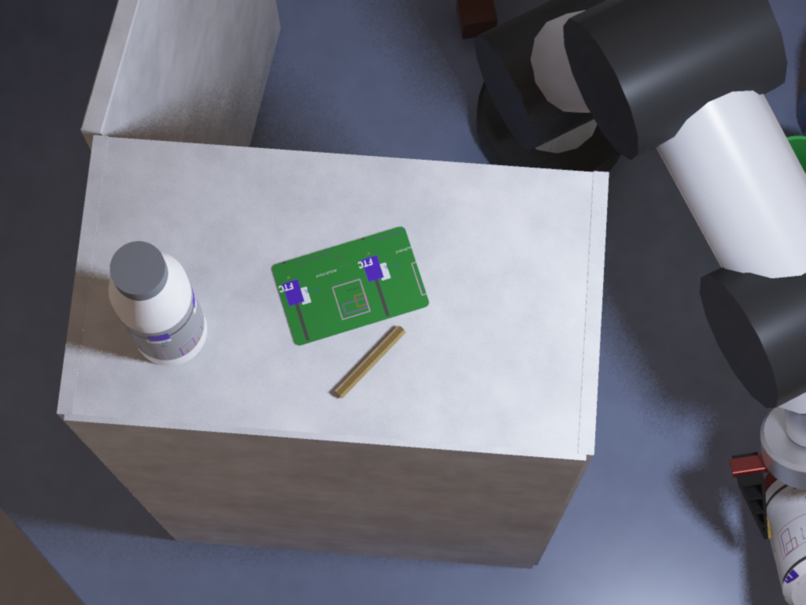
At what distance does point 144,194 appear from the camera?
1.135 meters

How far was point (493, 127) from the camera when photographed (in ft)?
5.491

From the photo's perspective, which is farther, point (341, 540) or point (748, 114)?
point (341, 540)

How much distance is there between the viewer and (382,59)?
1730mm

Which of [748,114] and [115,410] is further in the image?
[748,114]

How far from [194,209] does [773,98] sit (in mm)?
768

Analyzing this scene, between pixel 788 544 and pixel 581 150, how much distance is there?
1.372 ft

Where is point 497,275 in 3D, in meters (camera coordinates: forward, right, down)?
(1.119, 0.058, -0.017)

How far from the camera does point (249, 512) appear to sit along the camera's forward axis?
4.618 ft

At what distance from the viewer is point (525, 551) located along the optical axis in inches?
58.83

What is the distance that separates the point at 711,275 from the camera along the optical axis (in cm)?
130.5

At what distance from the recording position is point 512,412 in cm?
109.7

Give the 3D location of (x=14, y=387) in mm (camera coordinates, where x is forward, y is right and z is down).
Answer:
(1649, -352, 77)

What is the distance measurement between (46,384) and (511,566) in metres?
0.449

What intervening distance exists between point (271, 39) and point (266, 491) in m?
0.553

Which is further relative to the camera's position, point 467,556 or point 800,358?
point 467,556

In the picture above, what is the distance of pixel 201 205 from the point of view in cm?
113.3
